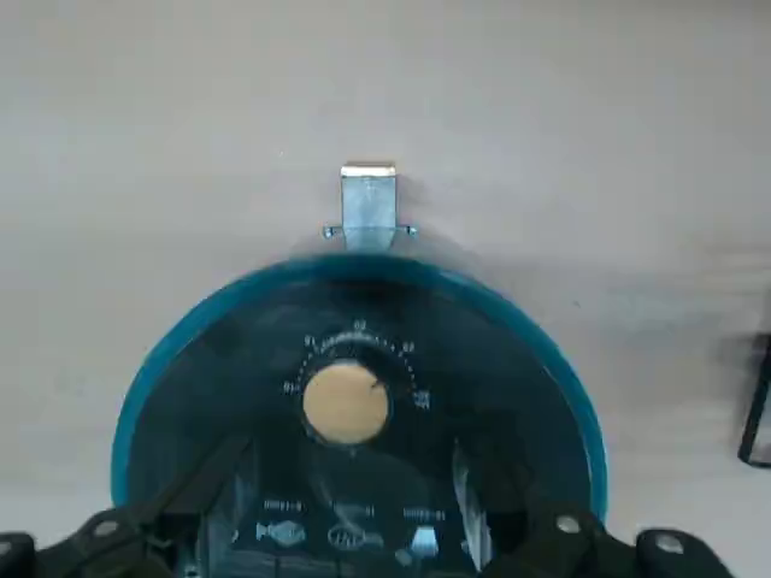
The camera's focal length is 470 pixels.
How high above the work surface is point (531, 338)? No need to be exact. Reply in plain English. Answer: Relative to the work surface, the height of point (531, 338) is 0.26 m.
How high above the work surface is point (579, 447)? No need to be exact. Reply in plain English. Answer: Measured up from the work surface, point (579, 447) is at 0.26 m.
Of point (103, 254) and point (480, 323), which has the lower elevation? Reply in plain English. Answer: The one that's lower is point (103, 254).
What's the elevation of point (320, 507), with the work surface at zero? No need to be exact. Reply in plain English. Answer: Measured up from the work surface, point (320, 507) is at 0.26 m.
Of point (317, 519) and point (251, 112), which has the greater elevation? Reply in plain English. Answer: Of point (317, 519) and point (251, 112), point (317, 519) is higher.
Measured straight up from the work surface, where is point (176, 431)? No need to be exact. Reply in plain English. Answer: Point (176, 431) is 0.26 m above the work surface.
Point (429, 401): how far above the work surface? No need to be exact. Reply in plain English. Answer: Relative to the work surface, the height of point (429, 401) is 0.26 m.
